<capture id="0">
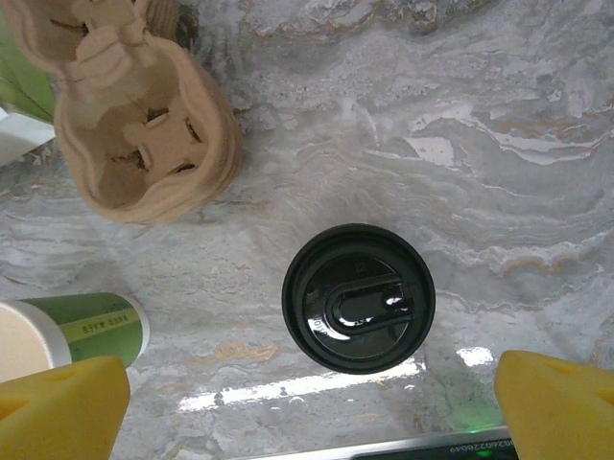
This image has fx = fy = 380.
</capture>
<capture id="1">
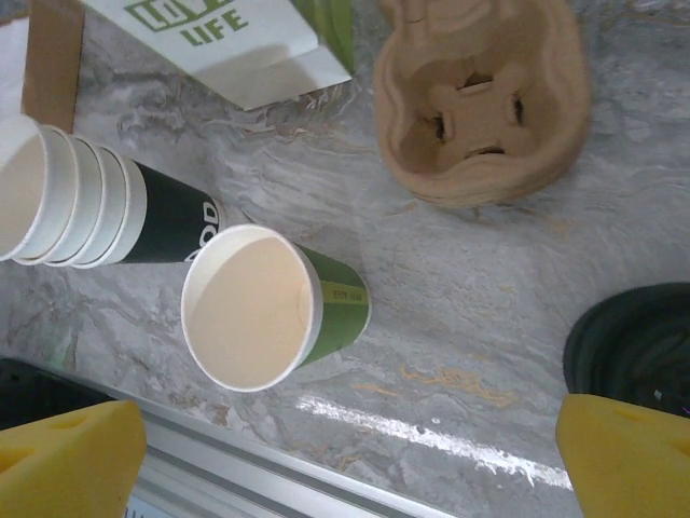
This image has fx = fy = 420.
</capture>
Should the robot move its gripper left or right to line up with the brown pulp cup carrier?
Right

